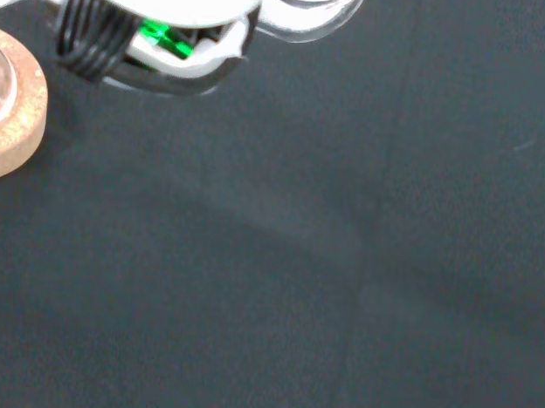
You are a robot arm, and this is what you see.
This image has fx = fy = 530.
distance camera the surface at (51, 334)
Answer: Depth: 26.6 centimetres.
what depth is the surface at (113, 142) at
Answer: 31.4 centimetres or so.
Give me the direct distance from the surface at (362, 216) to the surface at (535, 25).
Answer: Looks like 32.4 centimetres.
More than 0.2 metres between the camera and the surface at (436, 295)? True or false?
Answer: True
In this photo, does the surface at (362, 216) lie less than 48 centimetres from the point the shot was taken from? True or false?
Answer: True
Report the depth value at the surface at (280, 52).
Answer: Depth: 39.0 centimetres.
